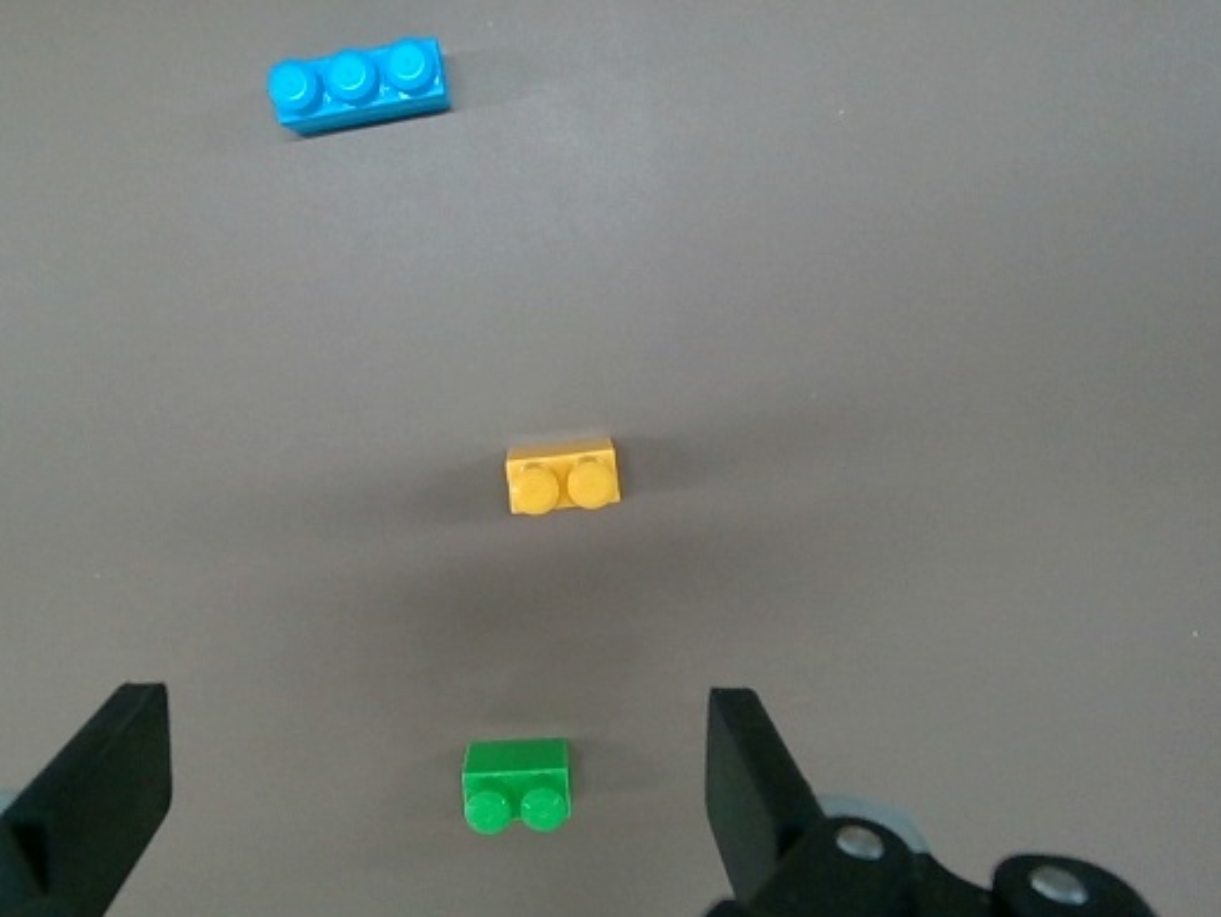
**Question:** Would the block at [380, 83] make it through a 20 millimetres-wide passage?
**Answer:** No.

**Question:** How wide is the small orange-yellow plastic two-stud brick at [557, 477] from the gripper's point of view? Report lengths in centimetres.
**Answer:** ~3.4 centimetres.

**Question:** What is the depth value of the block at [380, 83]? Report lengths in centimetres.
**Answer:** ~50.0 centimetres.

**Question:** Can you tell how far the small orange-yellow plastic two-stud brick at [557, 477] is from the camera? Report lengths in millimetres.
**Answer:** ~513 millimetres.

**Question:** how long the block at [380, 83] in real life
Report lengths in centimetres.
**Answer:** ~9.4 centimetres.

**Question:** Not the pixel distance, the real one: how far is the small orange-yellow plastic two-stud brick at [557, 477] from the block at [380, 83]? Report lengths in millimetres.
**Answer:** ~238 millimetres.

